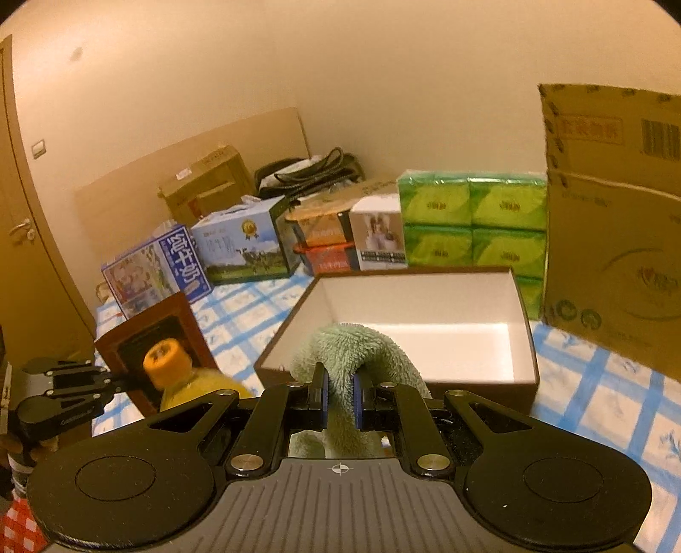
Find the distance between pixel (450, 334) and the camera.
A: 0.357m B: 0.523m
B
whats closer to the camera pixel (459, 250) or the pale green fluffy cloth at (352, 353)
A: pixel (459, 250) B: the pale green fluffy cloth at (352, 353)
B
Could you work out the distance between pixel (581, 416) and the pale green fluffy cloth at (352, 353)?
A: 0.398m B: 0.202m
A
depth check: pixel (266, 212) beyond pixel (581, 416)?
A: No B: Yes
B
